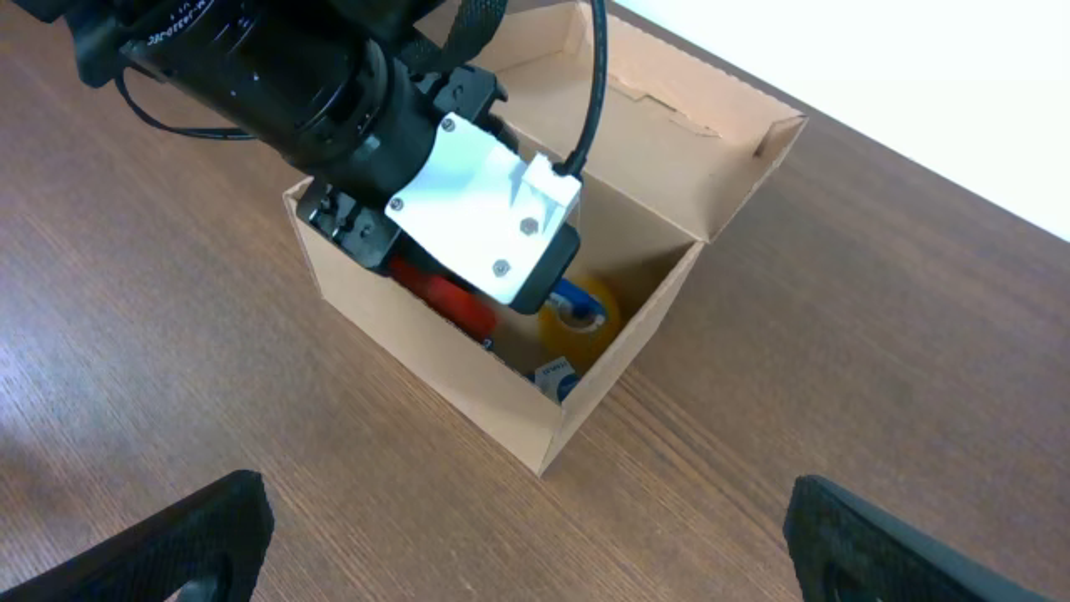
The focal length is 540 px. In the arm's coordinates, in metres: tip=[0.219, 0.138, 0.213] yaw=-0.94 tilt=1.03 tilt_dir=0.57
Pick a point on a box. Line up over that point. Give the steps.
Box: pixel (696, 134)
Going straight down, the gripper lands: below the picture
Offset right in the picture: about 0.131 m
Offset up in the picture: about 0.293 m
Picture right, in the arm's axes = (cos(yaw), sin(yaw)) = (cos(-0.94), sin(-0.94)) = (0.590, -0.808)
Picture up, in the arm's axes = (-sin(yaw), cos(yaw)) = (0.808, 0.590)
Move = offset right * picture right + offset up * picture up = 0.131 * (0.590, -0.808) + 0.293 * (0.808, 0.590) = (0.314, 0.067) m
New position = tip + move = (0.219, 0.138) + (0.314, 0.067) = (0.533, 0.205) m
Length of the move = sqrt(0.314^2 + 0.067^2) = 0.321 m
Lined up already (within 0.02 m)? 0.321 >= 0.02, so no
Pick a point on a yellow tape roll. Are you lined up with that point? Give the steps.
Yellow tape roll: pixel (577, 341)
Going straight down, the gripper lands: below the picture
Offset right in the picture: about 0.051 m
Offset up in the picture: about 0.155 m
Picture right, in the arm's axes = (cos(yaw), sin(yaw)) = (cos(-0.94), sin(-0.94)) = (0.590, -0.808)
Picture up, in the arm's axes = (-sin(yaw), cos(yaw)) = (0.808, 0.590)
Move = offset right * picture right + offset up * picture up = 0.051 * (0.590, -0.808) + 0.155 * (0.808, 0.590) = (0.155, 0.050) m
New position = tip + move = (0.219, 0.138) + (0.155, 0.050) = (0.374, 0.188) m
Length of the move = sqrt(0.155^2 + 0.050^2) = 0.163 m
Lined up (within 0.02 m)? 0.163 >= 0.02, so no
